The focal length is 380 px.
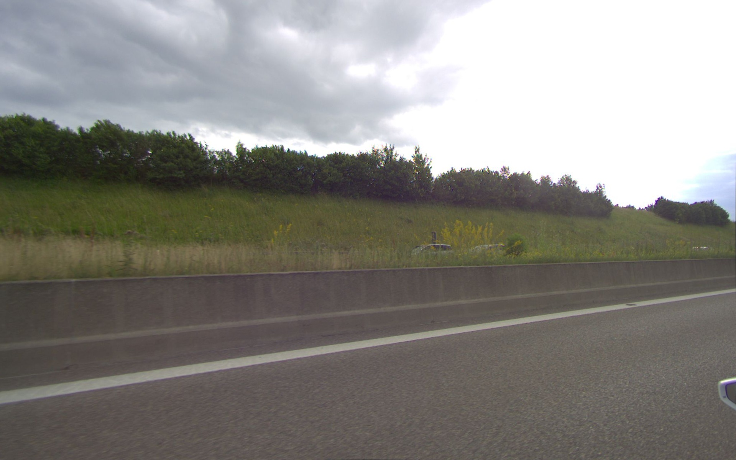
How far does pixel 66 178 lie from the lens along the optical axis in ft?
106

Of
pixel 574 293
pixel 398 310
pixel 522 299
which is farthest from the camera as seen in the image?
pixel 574 293

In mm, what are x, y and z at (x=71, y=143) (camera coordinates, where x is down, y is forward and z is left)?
(-7291, 32284, 25570)

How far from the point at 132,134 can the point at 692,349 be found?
136ft

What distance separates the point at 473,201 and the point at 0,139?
52.4 meters

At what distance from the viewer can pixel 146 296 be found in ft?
15.0

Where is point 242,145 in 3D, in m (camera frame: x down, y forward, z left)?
(-8.93, 40.40, 13.77)

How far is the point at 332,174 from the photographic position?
44.0m

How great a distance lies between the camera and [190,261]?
590 cm

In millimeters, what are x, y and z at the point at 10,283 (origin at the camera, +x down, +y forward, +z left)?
(502, 3929, 3753)

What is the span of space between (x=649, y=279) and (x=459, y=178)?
1754 inches

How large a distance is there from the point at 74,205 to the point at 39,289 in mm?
32029

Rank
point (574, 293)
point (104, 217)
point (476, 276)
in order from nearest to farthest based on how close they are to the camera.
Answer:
point (476, 276) → point (574, 293) → point (104, 217)

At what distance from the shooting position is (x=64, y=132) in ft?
105

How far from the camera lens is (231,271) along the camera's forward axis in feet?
17.8

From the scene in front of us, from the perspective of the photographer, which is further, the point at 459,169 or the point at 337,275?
the point at 459,169

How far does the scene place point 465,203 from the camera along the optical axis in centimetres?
5569

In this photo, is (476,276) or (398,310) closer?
(398,310)

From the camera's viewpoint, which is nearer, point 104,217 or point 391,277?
point 391,277

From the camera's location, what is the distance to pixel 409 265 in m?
6.94

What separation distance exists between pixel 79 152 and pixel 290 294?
36634 mm

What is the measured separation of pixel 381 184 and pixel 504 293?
41.2 meters

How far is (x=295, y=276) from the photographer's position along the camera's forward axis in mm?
5465
